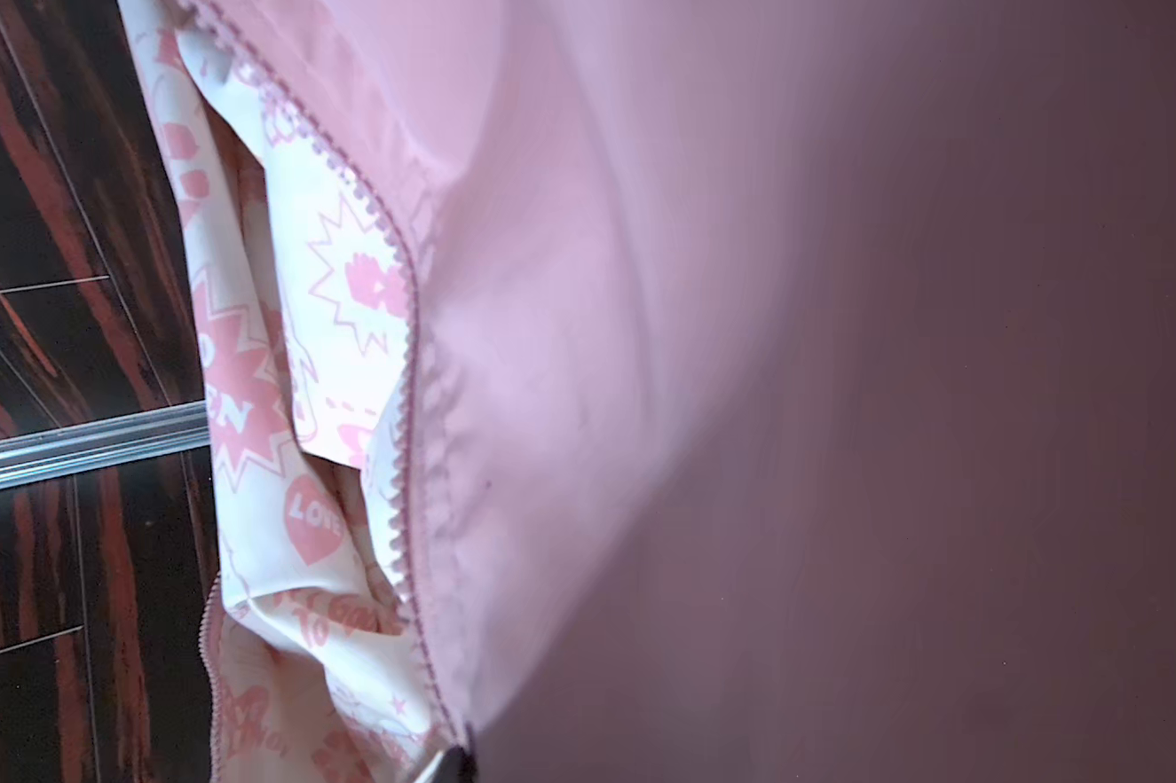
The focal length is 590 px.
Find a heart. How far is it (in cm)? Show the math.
Location: (311, 512)
Edge pixels: (293, 481), (329, 554)
Span in the image = √((329 − 293)² + (554 − 481)²) = 81 px
Actual span ≈ 2.5 cm
Distance = focal length × actual span / span in the image = 590 × 2.5 / 81 = 18.2 cm
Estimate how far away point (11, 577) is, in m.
0.624
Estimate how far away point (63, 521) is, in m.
0.662
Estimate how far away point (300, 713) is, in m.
0.221
